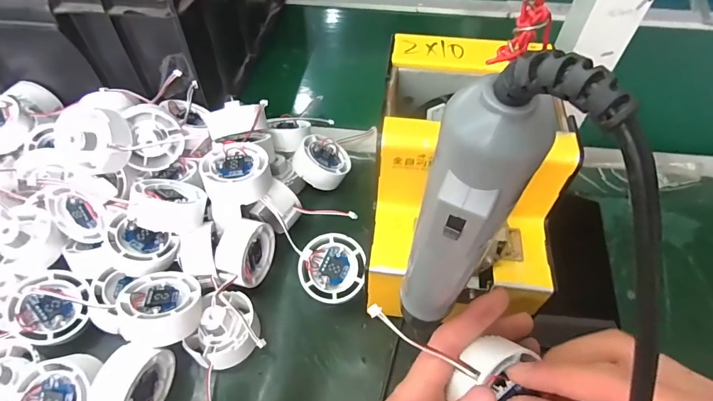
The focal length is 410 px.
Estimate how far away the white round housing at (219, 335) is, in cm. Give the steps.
Opposite edges: (182, 341), (265, 341)
Physical size ≈ 6.3 cm
Size in the image = 265 - 182 = 83 px
Distance from the camera = focal length × physical size / size in the image = 410 × 6.3 / 83 = 31.1 cm
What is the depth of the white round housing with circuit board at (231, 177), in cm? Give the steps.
Opposite edges: (199, 173), (271, 173)
Physical size ≈ 6.0 cm
Size in the image = 271 - 199 = 72 px
Distance from the camera = focal length × physical size / size in the image = 410 × 6.0 / 72 = 34.2 cm
